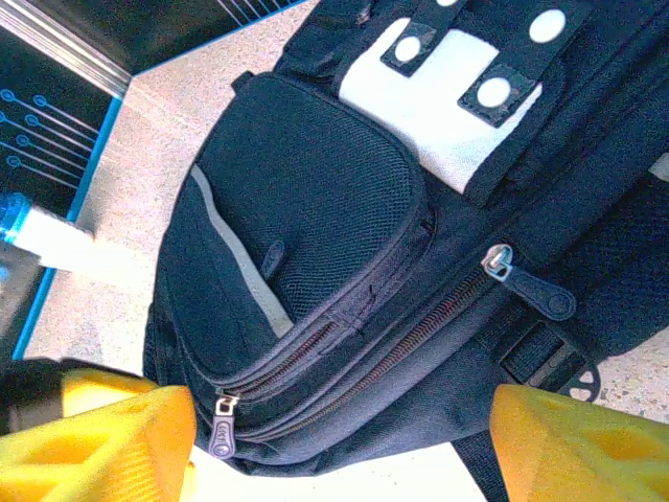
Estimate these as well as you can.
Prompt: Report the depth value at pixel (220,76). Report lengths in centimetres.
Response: 53.3

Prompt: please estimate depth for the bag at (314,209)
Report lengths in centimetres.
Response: 21.8

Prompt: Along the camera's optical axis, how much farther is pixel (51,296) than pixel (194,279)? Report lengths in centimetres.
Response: 35.5

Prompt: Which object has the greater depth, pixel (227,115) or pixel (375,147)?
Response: pixel (227,115)

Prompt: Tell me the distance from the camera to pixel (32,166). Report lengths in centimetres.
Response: 65.6

